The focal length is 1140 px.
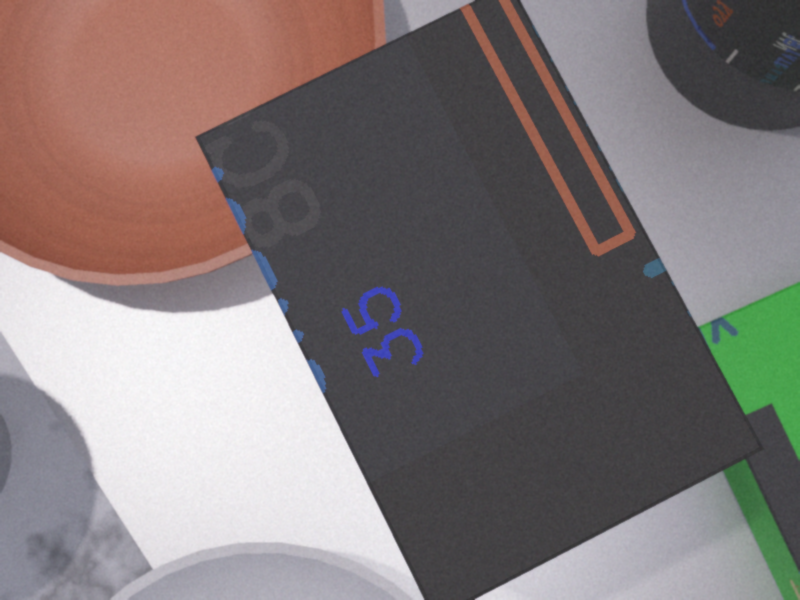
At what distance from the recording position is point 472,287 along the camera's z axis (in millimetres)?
195

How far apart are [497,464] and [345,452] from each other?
163 millimetres

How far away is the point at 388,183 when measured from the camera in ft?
0.65

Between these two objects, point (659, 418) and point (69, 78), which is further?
point (69, 78)

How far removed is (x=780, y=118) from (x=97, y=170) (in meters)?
0.21

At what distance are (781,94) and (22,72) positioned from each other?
232 millimetres

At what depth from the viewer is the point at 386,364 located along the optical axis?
0.19 meters

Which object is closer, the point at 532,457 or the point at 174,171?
the point at 532,457

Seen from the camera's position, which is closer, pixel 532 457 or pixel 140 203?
pixel 532 457

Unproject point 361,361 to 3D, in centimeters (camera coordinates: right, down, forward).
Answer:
(-0.7, 1.0, 19.3)

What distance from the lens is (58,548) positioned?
0.35 m

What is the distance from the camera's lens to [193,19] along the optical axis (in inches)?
14.31

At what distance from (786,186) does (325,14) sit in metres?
0.15

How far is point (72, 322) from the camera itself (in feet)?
1.17

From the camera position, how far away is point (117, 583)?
345 mm

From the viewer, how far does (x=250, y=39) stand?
1.190 feet

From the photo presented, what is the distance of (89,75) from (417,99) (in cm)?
19.5

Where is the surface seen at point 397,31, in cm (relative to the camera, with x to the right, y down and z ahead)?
(-0.1, -8.7, 36.7)

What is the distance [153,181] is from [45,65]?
0.05 metres

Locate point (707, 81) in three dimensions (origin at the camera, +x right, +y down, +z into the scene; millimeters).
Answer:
(93, -66, 343)

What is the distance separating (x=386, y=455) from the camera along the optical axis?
19.1cm
